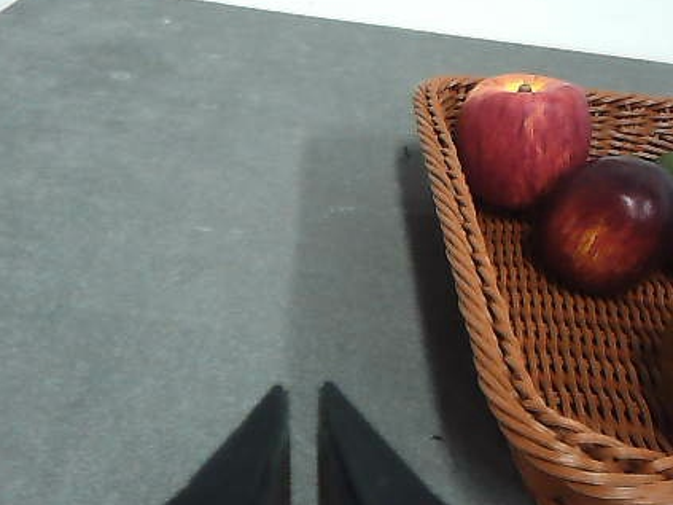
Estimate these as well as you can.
**Question:** The surface at (234,242) or the basket @ (482,311), which one's closer?
A: the surface at (234,242)
B: the basket @ (482,311)
**Answer:** B

**Question:** ok so the surface at (15,90) and the surface at (573,180), which one is further away from the camera in this shot
A: the surface at (15,90)
B: the surface at (573,180)
**Answer:** A

**Question:** how far is the basket @ (482,311) from the surface at (15,90) in real life
A: 137.9 cm
B: 264.6 cm
C: 71.8 cm
D: 37.4 cm
**Answer:** D

**Question:** Tell me the distance from the viewpoint to the surface at (237,411).
A: 10.1 cm
B: 27.1 cm
C: 6.2 cm
D: 16.6 cm
**Answer:** B

**Question:** Camera distance of the surface at (104,276)?
A: 46.4 cm
B: 22.9 cm
C: 16.0 cm
D: 32.6 cm
**Answer:** D

**Question:** Guess how far the surface at (134,306) is from the lens.
A: 31.2 cm
B: 13.9 cm
C: 20.8 cm
**Answer:** A

**Question:** depth of the surface at (365,308)
A: 33.4 cm
B: 16.6 cm
C: 67.1 cm
**Answer:** A

